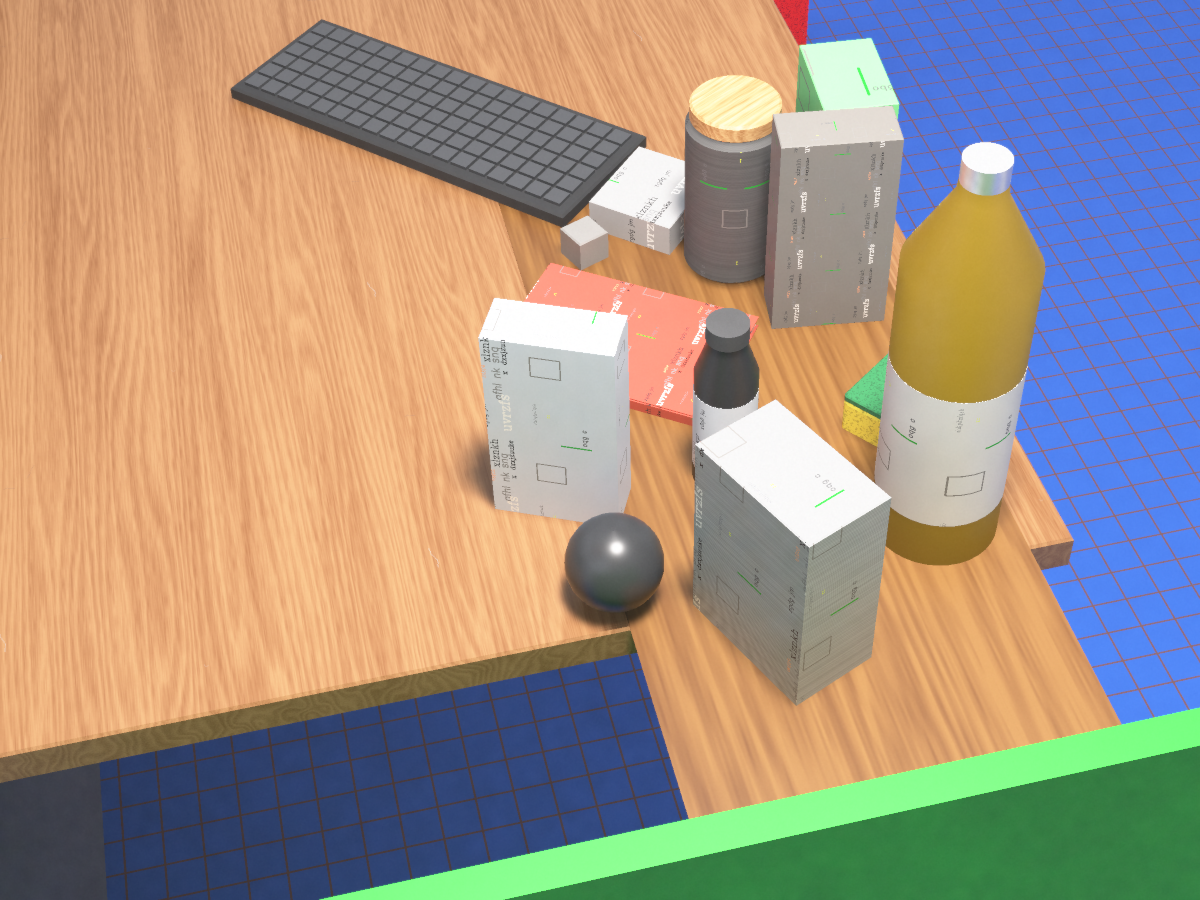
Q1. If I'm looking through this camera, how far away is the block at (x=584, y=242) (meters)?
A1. Roughly 1.48 meters

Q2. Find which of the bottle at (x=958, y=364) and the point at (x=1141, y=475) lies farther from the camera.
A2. The point at (x=1141, y=475)

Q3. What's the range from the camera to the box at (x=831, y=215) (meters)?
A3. Roughly 1.37 meters

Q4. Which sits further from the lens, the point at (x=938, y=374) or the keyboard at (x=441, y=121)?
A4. The keyboard at (x=441, y=121)

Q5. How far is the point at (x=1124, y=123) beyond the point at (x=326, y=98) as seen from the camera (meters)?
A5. Roughly 1.40 meters

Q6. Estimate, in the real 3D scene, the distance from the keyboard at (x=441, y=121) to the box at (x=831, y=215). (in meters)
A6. Roughly 0.41 meters

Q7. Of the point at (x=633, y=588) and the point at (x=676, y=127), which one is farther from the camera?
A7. The point at (x=676, y=127)

